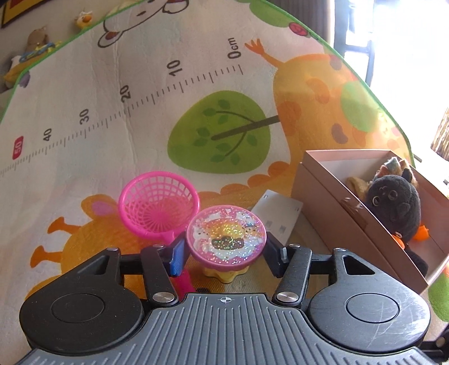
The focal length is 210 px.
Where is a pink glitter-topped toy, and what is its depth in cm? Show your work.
Location: (226, 237)
Edges: (196, 259), (258, 218)
Size in the image = √((258 − 196)² + (259 − 218)²) = 74 px
Real size ≈ 4.5 cm
Depth = focal length × real size / size in the image = 210 × 4.5 / 74 = 12.8 cm
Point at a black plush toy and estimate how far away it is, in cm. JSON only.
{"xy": [392, 199], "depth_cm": 16.5}
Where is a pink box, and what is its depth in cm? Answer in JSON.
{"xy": [340, 218], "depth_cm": 17.7}
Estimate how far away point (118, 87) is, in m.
0.321
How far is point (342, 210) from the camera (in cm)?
17.4
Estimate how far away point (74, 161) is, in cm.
30.4
